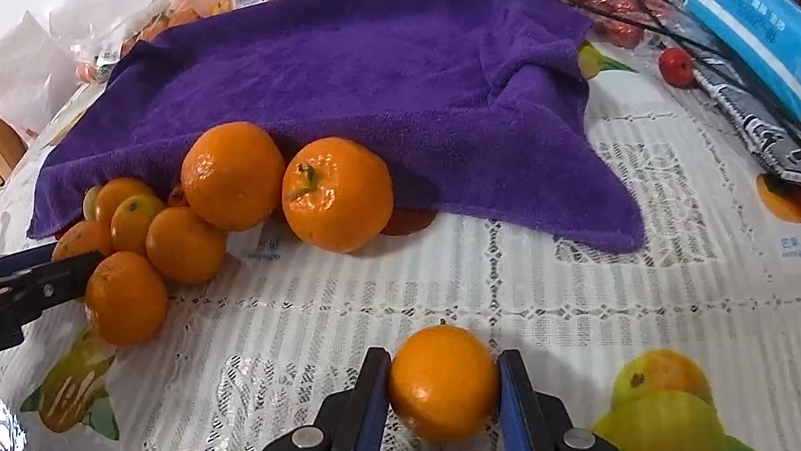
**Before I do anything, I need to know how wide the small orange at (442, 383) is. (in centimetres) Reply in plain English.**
From the image, the width of the small orange at (442, 383) is estimated at 3 centimetres.

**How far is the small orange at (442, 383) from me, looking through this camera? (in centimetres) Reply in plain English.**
The depth of the small orange at (442, 383) is 10 centimetres.

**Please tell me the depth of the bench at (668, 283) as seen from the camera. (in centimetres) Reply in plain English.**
The bench at (668, 283) has a depth from the camera of 14 centimetres.

